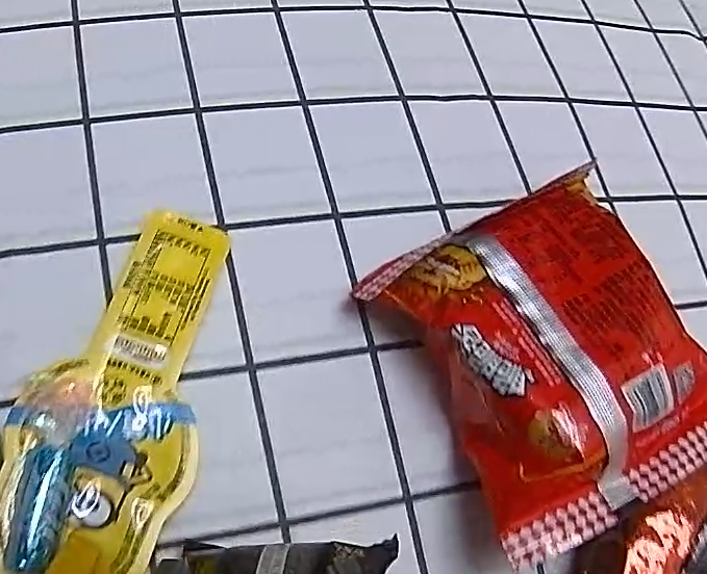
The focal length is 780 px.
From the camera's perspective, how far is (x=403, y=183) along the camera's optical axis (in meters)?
0.262

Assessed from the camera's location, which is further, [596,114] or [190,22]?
[596,114]

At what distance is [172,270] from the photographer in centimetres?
21.5

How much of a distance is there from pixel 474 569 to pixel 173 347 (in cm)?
10.6

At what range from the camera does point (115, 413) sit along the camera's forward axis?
19.3 cm

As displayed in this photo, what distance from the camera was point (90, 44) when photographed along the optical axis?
0.832ft

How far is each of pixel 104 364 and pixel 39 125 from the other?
9.0 centimetres

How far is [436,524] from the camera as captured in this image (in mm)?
216

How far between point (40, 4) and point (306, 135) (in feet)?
0.360

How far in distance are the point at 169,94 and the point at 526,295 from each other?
0.133 metres

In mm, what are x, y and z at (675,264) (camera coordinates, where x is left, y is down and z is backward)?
(-125, -12, -286)

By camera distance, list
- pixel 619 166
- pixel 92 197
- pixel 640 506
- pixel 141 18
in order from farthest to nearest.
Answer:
1. pixel 619 166
2. pixel 141 18
3. pixel 92 197
4. pixel 640 506

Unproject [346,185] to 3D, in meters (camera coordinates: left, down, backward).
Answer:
(0.002, -0.033, -0.256)

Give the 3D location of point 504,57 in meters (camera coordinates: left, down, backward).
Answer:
(-0.062, -0.094, -0.304)

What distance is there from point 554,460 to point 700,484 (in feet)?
0.161

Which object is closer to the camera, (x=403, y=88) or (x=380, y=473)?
(x=380, y=473)

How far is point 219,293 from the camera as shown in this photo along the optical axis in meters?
0.227

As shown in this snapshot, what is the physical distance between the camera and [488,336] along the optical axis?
21.1 cm

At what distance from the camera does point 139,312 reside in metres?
0.207

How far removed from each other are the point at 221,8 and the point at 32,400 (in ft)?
0.530

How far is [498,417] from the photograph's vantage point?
0.209 m

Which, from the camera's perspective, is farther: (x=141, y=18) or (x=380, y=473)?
(x=141, y=18)

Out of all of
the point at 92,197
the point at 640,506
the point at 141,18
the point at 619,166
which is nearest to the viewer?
the point at 640,506
